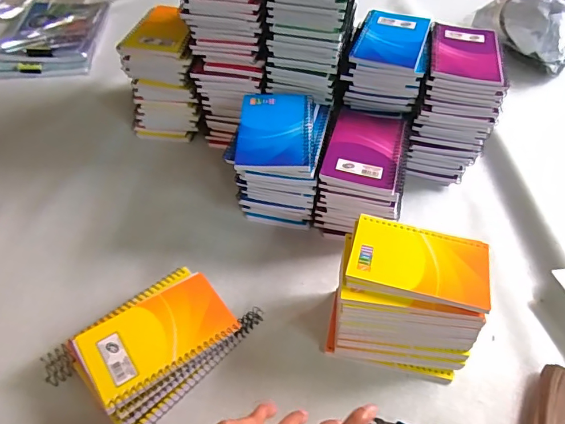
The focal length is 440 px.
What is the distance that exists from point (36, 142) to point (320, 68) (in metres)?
0.43

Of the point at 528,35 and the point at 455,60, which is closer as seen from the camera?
the point at 455,60

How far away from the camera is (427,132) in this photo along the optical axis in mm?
575

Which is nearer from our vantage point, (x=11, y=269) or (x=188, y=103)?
(x=11, y=269)

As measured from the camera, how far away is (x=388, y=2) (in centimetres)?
104.8

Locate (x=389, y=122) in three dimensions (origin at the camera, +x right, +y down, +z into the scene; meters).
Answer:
(0.144, -0.118, 0.578)

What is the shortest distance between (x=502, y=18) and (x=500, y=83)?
18.78 inches

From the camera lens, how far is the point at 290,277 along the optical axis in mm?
515

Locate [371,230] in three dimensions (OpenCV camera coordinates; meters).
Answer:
(0.090, 0.018, 0.435)

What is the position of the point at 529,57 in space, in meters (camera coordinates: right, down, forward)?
(0.483, -0.302, 0.837)

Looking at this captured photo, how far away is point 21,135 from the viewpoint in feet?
2.19

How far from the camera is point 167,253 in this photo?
1.749 ft

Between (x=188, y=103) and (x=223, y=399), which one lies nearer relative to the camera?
(x=223, y=399)

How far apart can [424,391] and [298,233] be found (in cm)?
23.5

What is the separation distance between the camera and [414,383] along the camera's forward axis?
16.95 inches

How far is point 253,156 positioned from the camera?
1.577 feet

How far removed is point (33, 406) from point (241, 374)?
0.19m

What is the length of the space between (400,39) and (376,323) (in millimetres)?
374

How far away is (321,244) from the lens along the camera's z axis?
0.55 meters

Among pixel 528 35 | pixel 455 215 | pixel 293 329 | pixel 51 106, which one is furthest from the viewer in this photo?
pixel 528 35

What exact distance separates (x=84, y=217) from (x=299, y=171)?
0.951 feet

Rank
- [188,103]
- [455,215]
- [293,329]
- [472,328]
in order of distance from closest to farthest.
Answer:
[472,328]
[293,329]
[455,215]
[188,103]

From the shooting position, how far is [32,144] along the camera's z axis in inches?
25.65
